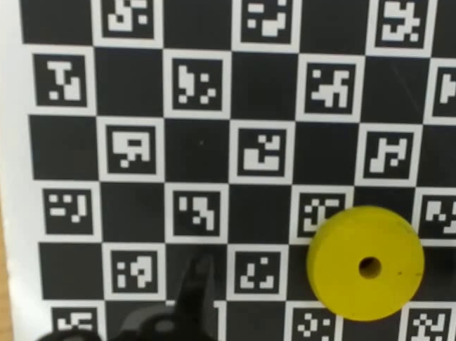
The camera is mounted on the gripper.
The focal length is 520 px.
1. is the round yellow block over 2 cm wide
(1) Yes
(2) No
(1)
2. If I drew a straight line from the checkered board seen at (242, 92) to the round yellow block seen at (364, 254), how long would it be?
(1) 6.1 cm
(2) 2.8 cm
(1)
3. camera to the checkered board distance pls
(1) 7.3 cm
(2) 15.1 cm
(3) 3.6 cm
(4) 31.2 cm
(2)
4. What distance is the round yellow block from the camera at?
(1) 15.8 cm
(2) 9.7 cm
(1)
